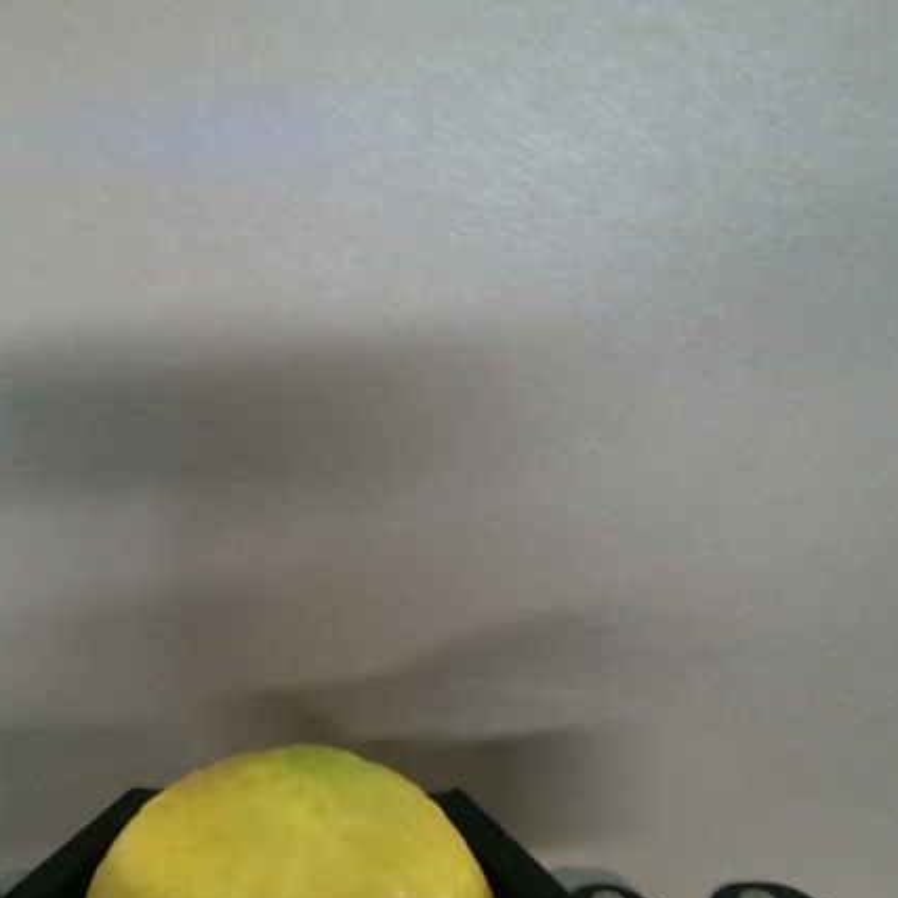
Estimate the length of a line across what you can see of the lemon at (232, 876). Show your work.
True size ≈ 5.5 cm
Edges: (95, 876), (484, 876)
Size in pixels = 484 - 95 = 389 px
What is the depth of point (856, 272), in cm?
14.1
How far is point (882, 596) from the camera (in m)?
0.157
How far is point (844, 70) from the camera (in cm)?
13.3
